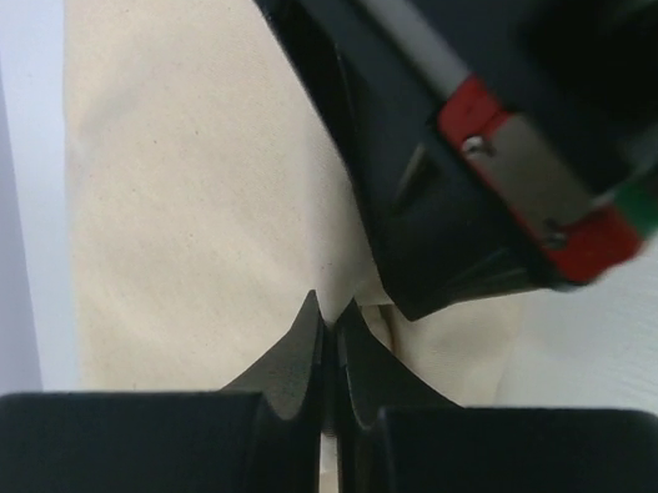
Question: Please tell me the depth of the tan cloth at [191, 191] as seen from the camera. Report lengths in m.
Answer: about 0.200 m

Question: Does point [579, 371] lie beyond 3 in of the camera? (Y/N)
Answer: Y

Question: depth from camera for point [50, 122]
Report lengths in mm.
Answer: about 353 mm

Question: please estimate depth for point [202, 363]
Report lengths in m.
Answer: about 0.216 m

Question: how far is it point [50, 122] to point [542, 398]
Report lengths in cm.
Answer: about 36.2 cm

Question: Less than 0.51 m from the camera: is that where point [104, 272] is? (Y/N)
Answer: Y

